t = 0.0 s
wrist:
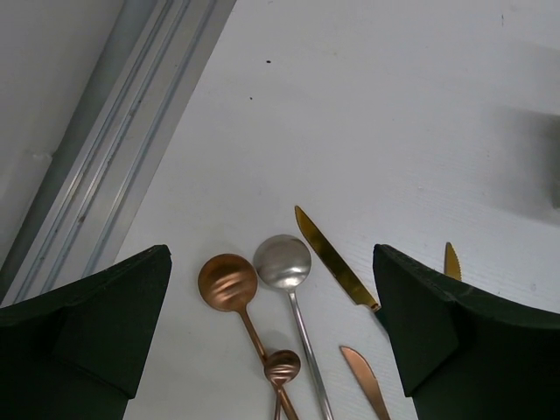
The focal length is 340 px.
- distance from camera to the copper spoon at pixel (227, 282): 11.1 inches.
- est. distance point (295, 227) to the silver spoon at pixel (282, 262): 1.5 inches.
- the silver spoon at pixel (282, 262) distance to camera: 11.7 inches.
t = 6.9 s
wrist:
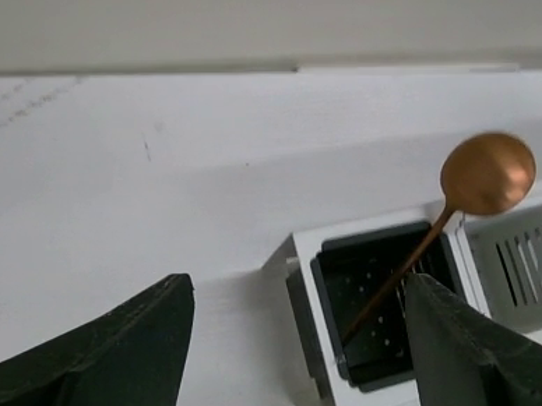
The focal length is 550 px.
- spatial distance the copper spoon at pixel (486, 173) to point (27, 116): 13.4 inches.
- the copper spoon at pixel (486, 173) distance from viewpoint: 11.2 inches.
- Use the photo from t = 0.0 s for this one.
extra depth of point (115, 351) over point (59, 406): 0.9 inches.
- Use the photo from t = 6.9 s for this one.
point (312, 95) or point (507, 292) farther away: Point (312, 95).
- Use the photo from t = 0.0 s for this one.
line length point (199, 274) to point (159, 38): 11.1 inches.
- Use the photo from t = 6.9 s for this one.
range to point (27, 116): 17.2 inches.
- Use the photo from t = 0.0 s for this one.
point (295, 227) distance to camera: 12.5 inches.
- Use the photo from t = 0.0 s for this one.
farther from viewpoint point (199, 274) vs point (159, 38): Point (159, 38).
